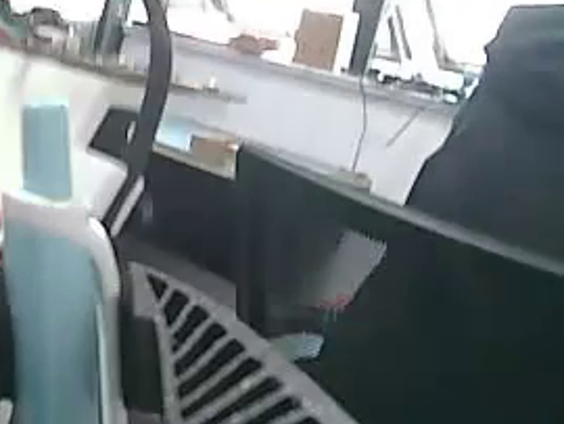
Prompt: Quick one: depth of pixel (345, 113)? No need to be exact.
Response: 2.69 m

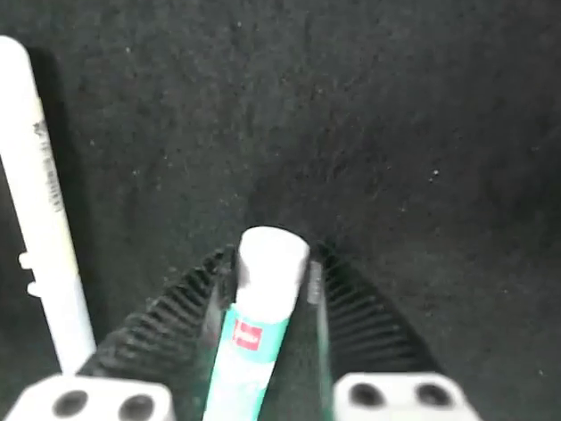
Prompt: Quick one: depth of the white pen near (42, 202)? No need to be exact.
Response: 0.12 m

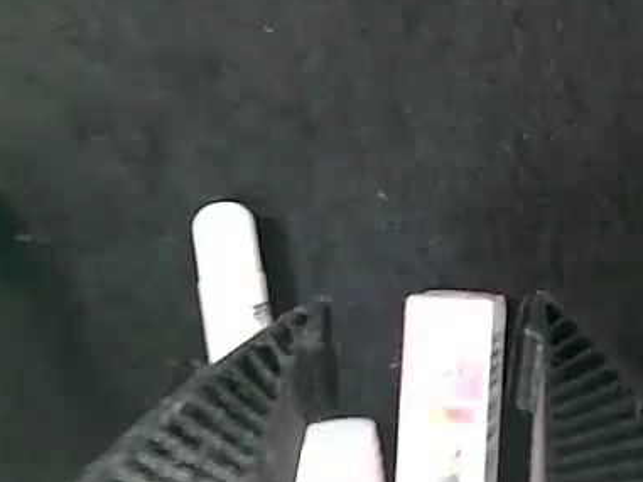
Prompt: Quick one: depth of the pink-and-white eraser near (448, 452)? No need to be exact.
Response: 0.14 m

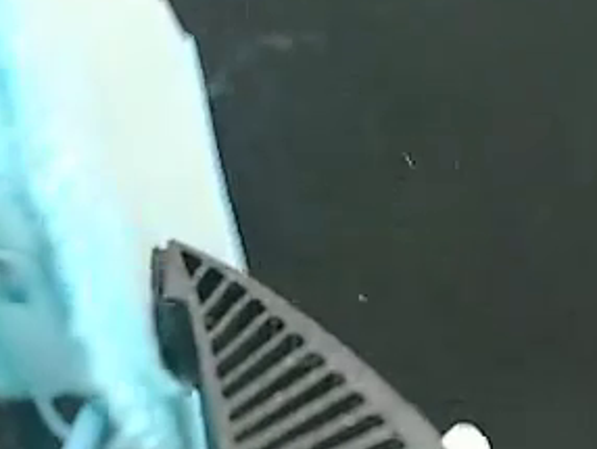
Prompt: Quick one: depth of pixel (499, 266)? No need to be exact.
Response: 0.33 m

